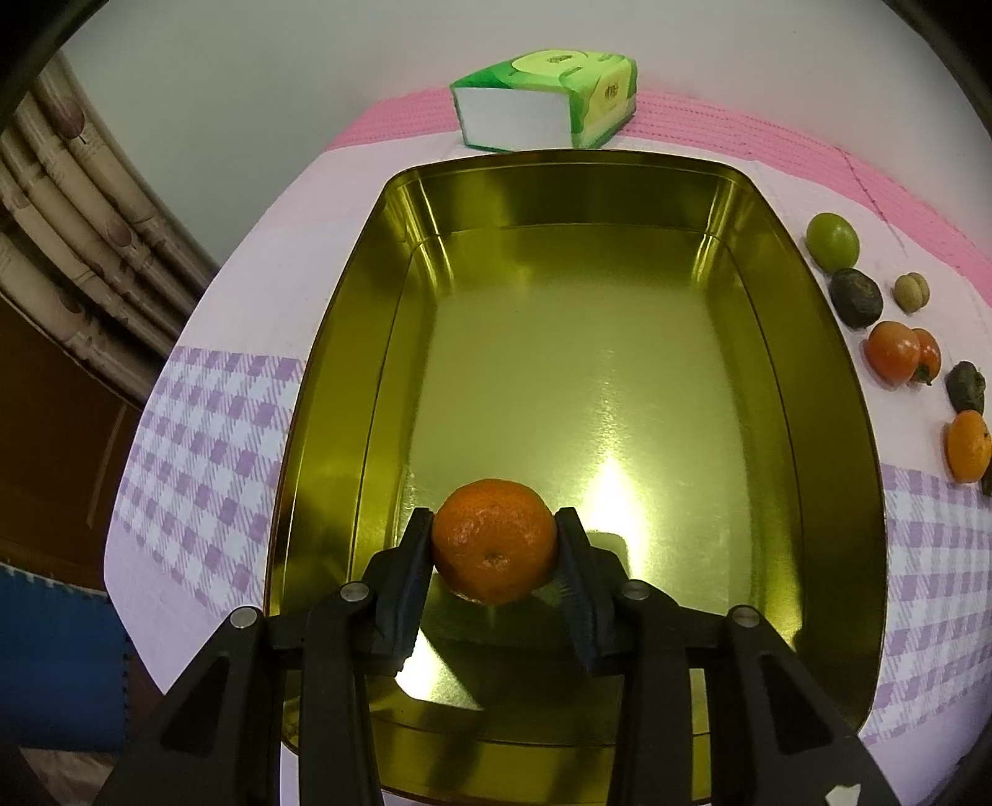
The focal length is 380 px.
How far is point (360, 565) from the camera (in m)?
0.130
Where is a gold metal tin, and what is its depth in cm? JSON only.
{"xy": [583, 372], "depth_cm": 14.8}
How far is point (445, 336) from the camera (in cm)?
16.5
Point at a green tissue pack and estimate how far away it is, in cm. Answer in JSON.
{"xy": [546, 100], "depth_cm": 17.4}
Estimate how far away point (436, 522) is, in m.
0.107
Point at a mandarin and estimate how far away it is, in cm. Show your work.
Location: (495, 541)
Edge pixels: (432, 542), (557, 542)
Size in pixels = 557 - 432 = 125 px
Physical size ≈ 3.5 cm
Distance = focal length * physical size / size in pixels = 380 * 3.5 / 125 = 10.6 cm
